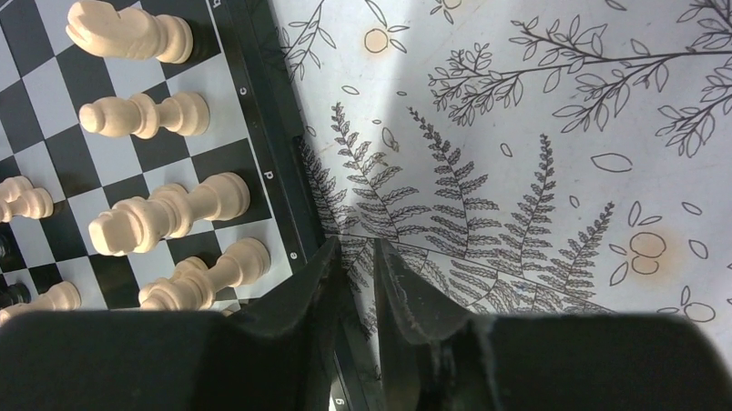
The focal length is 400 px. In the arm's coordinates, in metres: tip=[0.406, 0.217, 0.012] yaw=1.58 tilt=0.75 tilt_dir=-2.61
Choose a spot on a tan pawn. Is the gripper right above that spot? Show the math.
Tan pawn: at (59, 299)
Spot straight below the gripper: (364, 240)
Offset right in the image ~ -0.178 m
Offset up in the image ~ -0.053 m
Image right, in the arm's axes = (cos(yaw), sin(yaw)) = (cos(1.58), sin(1.58)) = (-0.009, 1.000)
Image up, in the arm's axes = (-sin(yaw), cos(yaw)) = (-1.000, -0.009)
Move = offset right * image right + offset up * image up = -0.178 * (-0.009, 1.000) + (-0.053) * (-1.000, -0.009) = (0.055, -0.178) m
New position = tip + move = (0.406, 0.217) + (0.055, -0.178) = (0.461, 0.039) m
Distance to move = sqrt(0.055**2 + (-0.178)**2) = 0.186 m
Lined up (within 0.02 m)? 0.186 >= 0.02, so no
